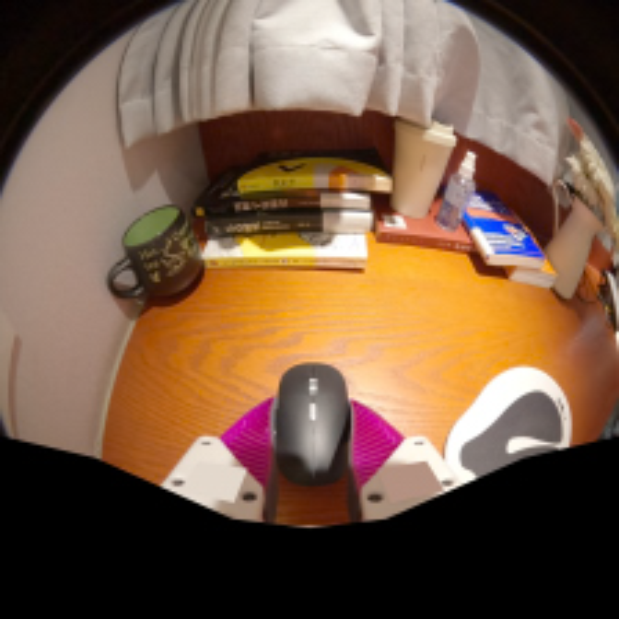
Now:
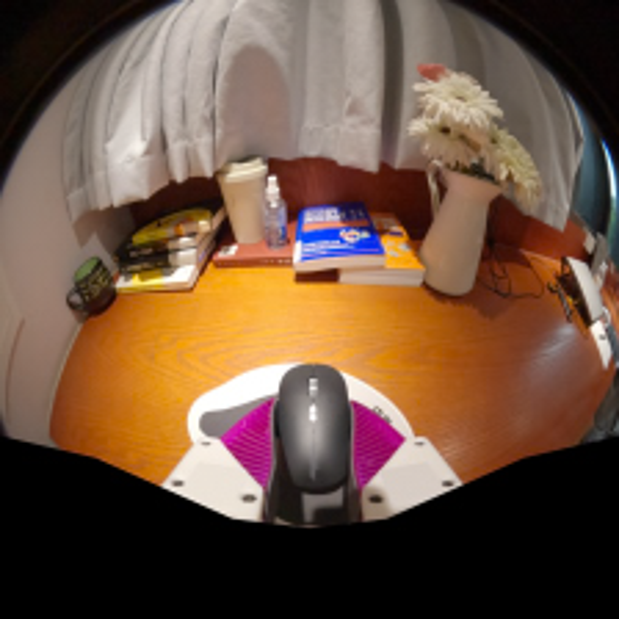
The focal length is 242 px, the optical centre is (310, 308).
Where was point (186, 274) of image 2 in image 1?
[358, 247]
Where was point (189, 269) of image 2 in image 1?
[359, 240]
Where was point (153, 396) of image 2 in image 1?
hidden
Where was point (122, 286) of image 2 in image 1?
[219, 255]
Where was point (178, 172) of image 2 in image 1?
[394, 101]
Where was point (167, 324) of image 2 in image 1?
[348, 324]
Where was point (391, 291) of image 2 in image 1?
[538, 292]
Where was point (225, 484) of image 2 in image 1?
on the gripper
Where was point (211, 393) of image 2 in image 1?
[462, 420]
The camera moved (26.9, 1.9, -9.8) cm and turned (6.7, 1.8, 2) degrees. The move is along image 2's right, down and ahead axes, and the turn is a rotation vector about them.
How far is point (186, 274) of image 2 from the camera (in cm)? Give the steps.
Match in image 1: (358, 247)
Lens distortion: too large to triangulate
Depth by eye: about 39.3 cm
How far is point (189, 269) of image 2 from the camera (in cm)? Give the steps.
Match in image 1: (359, 240)
Lens distortion: too large to triangulate
Depth by eye: about 40.1 cm
